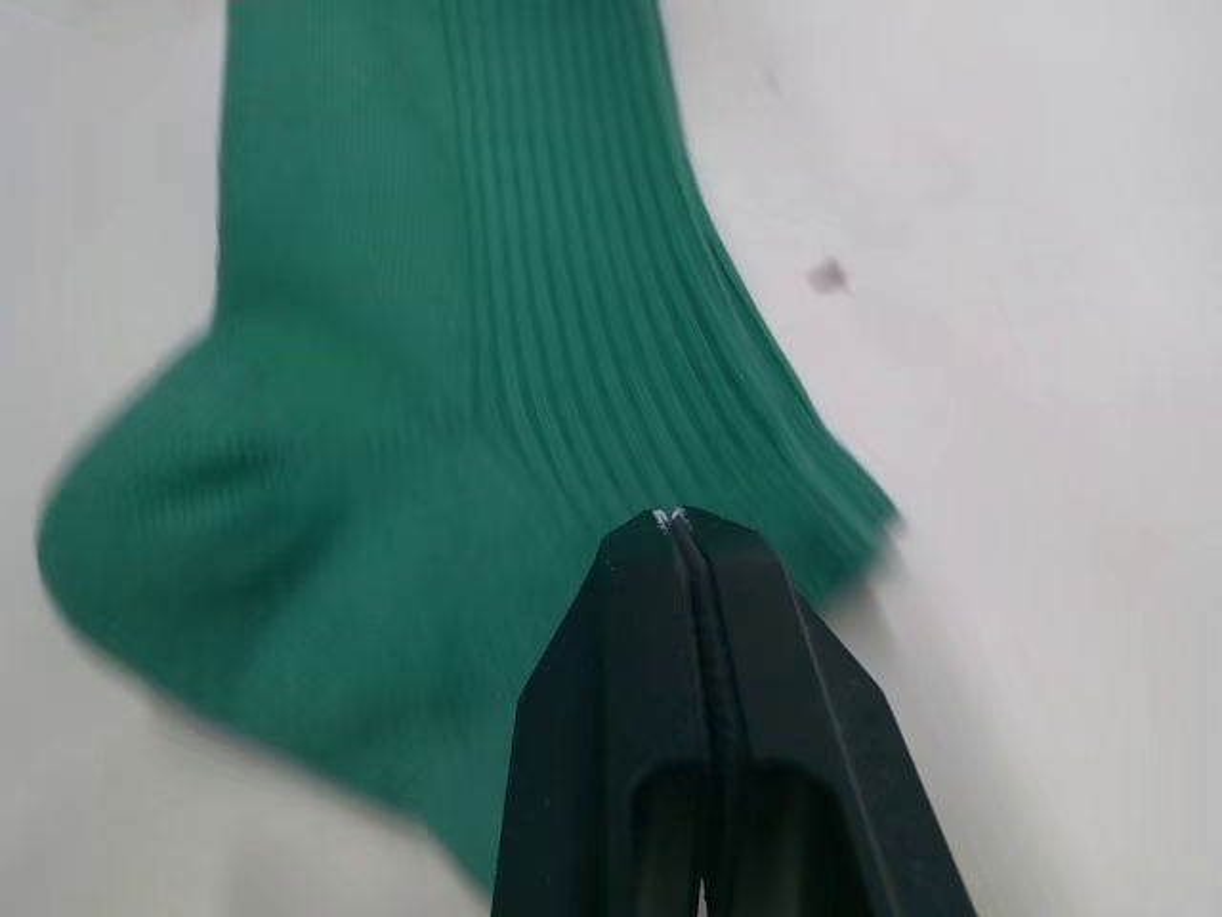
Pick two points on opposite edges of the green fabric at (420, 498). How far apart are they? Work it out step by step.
Actual size: about 12.7 cm
Edges: (273, 744), (670, 82)
Size in the image = sqrt((670 - 273)^2 + (744 - 82)^2) = 772 px
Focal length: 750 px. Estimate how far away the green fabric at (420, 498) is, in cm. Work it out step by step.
Distance = focal length * actual size / size in the image = 750 * 12.7 / 772 = 12.3 cm
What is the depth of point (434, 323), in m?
0.12
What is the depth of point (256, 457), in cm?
10.5
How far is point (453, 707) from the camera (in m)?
0.10
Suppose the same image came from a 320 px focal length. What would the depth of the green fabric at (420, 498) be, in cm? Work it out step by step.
Distance = focal length * actual size / size in the image = 320 * 12.7 / 772 = 5.3 cm
